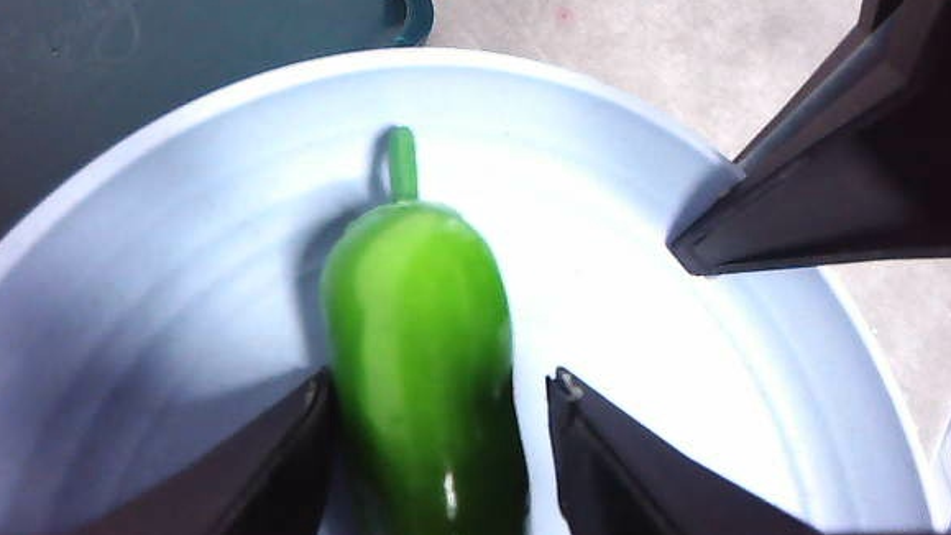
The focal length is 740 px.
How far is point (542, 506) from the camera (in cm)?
15.1
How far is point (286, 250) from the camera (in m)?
0.15
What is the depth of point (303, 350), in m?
0.15
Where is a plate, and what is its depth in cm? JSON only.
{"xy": [151, 309], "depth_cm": 13.6}
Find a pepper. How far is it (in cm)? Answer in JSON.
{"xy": [422, 342], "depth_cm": 11.8}
